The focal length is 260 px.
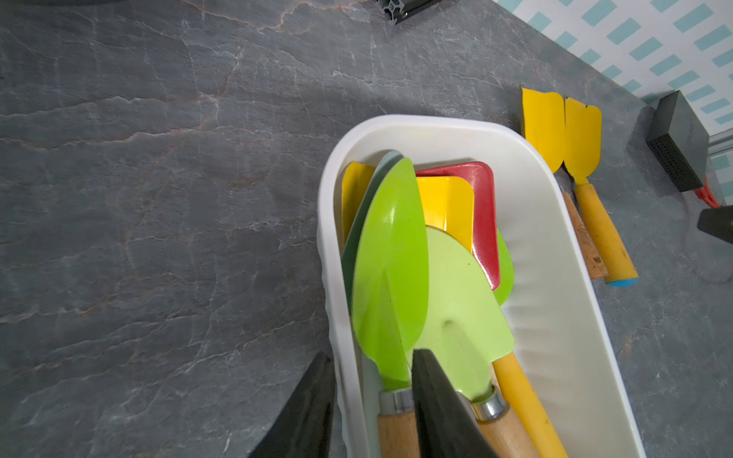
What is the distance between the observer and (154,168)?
143 millimetres

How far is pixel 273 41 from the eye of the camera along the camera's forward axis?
19.1 centimetres

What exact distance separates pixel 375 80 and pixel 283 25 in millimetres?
80

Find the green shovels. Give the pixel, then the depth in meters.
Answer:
(391,257), 0.134 meters

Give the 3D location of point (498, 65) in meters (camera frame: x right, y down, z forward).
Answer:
(0.154, -0.174, 0.302)

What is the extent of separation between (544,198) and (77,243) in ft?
0.90

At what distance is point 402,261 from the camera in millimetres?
139

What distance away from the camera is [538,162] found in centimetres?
17.5

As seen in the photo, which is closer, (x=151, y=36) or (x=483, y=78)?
(x=151, y=36)

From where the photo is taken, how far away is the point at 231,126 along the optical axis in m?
0.17

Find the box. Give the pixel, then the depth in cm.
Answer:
(556, 277), 18.4 cm

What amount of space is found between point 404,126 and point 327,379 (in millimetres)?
118

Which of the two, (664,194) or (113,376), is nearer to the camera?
(113,376)

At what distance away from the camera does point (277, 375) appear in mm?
143

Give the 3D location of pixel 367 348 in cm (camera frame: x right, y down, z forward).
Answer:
(0.0, 5.5, 12.1)

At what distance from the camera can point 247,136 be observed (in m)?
0.17

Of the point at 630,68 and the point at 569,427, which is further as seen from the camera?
the point at 630,68

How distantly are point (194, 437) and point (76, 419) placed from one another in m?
0.05

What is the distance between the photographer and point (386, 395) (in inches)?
4.81
